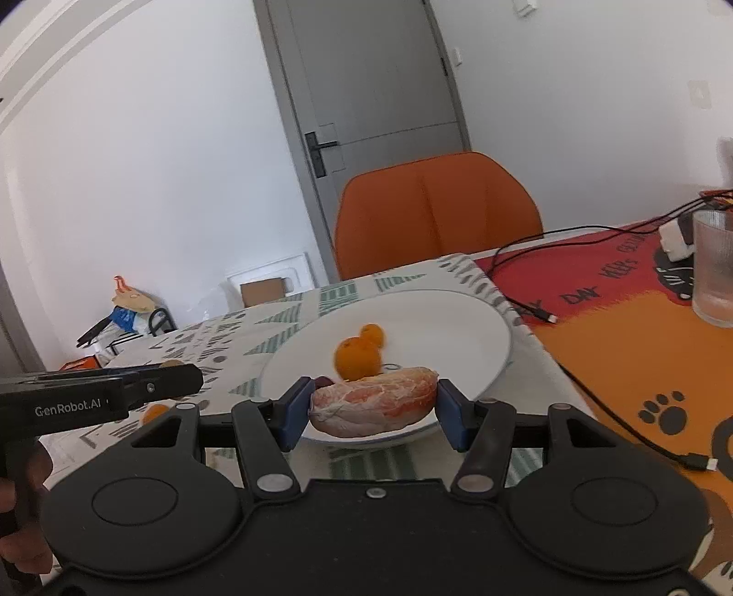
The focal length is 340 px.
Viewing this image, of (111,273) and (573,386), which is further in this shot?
(111,273)

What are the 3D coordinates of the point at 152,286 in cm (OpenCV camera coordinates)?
(-131.6, -9.4, 170.3)

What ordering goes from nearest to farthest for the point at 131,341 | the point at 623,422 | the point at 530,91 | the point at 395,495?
the point at 395,495 < the point at 623,422 < the point at 530,91 < the point at 131,341

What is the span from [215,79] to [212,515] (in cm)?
192.6

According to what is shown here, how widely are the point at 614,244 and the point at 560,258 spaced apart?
0.11 meters

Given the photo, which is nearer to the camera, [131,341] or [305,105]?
[305,105]

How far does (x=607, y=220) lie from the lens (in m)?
0.75

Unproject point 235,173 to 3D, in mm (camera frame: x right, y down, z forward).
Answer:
(-713, -652, 1545)

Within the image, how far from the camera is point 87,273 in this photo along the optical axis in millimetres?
1616

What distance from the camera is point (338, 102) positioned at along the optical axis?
1452 mm

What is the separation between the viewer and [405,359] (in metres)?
0.30

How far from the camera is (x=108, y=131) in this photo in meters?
1.33

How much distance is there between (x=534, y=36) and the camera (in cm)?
70.5

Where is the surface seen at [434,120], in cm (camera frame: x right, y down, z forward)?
(29.4, -90.7, 152.1)

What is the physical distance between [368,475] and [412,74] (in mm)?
1756

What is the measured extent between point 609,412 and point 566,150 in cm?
93.0

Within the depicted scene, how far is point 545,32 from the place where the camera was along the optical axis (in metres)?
0.64

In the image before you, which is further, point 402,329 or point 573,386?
point 402,329

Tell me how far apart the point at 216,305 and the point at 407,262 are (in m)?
1.22

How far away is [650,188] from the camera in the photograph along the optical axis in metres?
0.55

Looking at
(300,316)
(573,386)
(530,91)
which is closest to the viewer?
(573,386)

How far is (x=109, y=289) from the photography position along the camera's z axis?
5.496 ft

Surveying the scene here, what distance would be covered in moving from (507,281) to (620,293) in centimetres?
14.9
